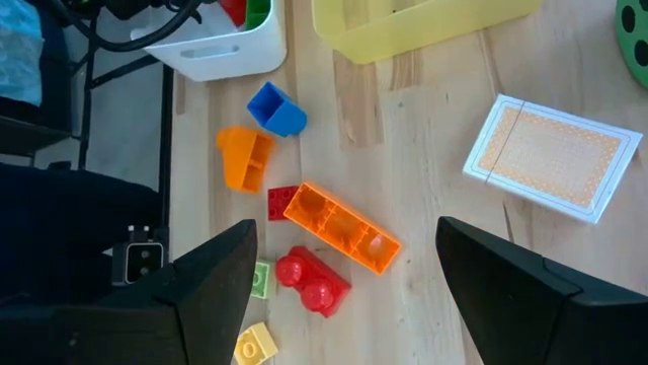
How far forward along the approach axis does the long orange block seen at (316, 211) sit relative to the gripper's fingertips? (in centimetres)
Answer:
About 15.3 centimetres.
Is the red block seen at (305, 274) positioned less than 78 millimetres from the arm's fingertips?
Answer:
No.
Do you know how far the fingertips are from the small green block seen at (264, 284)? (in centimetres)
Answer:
About 22.6 centimetres.
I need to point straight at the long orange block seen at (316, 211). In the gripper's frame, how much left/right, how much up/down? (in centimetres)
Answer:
1.6 centimetres left / 6.5 centimetres down.
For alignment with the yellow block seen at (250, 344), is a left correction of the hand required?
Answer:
Yes.
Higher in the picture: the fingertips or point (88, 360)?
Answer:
The fingertips.
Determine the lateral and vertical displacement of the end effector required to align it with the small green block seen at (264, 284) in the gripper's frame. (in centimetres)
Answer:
6.5 centimetres left / 14.5 centimetres down.
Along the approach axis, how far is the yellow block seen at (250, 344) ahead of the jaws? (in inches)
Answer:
About 5.4 inches.
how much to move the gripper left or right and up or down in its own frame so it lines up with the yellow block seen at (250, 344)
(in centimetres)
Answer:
7.7 centimetres left / 19.3 centimetres down.
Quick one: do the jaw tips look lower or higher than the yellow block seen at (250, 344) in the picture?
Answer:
Higher.
